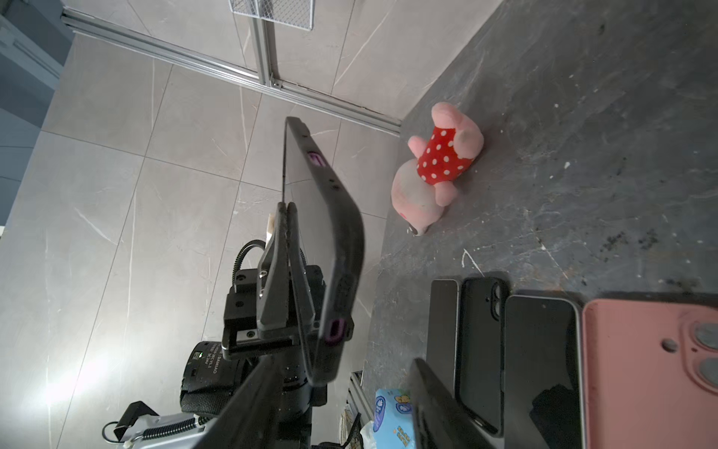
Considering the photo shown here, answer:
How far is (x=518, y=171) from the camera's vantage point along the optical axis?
0.298 meters

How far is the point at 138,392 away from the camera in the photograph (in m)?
0.603

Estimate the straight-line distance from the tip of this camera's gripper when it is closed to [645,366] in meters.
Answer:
0.211

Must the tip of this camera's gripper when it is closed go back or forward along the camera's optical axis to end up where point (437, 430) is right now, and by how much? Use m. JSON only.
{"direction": "back", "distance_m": 0.030}

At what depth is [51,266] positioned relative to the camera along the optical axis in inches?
23.70

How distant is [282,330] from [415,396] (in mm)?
120

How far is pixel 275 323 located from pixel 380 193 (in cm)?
65.5

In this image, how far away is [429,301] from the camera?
42.5 cm

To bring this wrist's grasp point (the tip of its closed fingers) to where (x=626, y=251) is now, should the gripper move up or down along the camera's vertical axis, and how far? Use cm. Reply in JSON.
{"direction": "up", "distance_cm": 3.2}

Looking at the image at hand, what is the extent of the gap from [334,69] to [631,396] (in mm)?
717

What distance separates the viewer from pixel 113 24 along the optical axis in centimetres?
67.1

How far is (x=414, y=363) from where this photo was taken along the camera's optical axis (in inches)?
3.53

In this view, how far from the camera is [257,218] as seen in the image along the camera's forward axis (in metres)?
0.709

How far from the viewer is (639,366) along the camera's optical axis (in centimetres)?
16.7

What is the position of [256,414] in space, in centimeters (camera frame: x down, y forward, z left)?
(4.9, 6.9, 2.5)

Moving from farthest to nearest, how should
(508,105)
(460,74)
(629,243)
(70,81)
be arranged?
(70,81)
(460,74)
(508,105)
(629,243)

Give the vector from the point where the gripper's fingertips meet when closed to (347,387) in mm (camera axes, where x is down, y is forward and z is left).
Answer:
(382, 624, -4)

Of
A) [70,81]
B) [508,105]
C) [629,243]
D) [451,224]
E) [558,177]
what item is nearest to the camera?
[629,243]

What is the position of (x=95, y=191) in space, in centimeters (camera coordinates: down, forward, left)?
(-8.1, 64.1, 64.0)

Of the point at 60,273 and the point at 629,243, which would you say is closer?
the point at 629,243

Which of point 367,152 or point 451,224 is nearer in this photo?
point 451,224

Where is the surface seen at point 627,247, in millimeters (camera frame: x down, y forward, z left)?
(15, 187, -210)

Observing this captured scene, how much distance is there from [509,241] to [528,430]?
17.0cm

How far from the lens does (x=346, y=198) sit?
0.263 ft

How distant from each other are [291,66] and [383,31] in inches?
10.95

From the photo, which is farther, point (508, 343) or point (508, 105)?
point (508, 105)

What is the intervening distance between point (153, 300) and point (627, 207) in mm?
849
